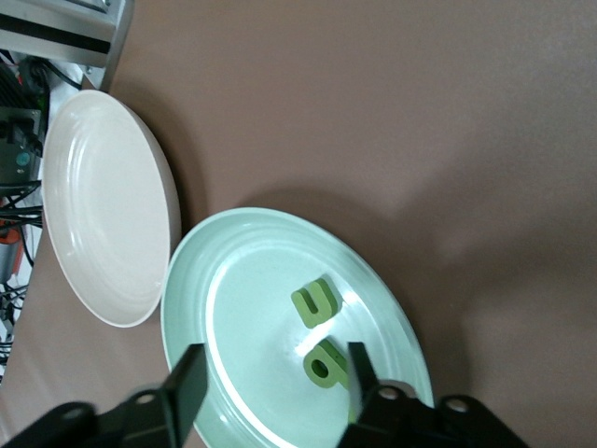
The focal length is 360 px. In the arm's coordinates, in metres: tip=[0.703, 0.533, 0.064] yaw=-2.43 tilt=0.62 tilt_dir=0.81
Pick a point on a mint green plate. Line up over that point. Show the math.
Mint green plate: at (239, 265)
Spot straight below the gripper: (332, 317)
Offset right in the picture: about -0.072 m
Offset up in the picture: about 0.019 m
Picture right, in the arm's axes = (cos(yaw), sin(yaw)) = (cos(-2.43), sin(-2.43)) = (-0.757, -0.653)
Picture up, in the arm's axes = (-sin(yaw), cos(yaw)) = (0.653, -0.757)
Move = offset right * picture right + offset up * picture up = -0.072 * (-0.757, -0.653) + 0.019 * (0.653, -0.757) = (0.067, 0.033) m
Target = tip + move = (0.703, 0.533) + (0.067, 0.033) = (0.770, 0.566) m
Distance to move = sqrt(0.067^2 + 0.033^2) = 0.075 m
Lined up already (within 0.02 m)? 0.075 >= 0.02, so no
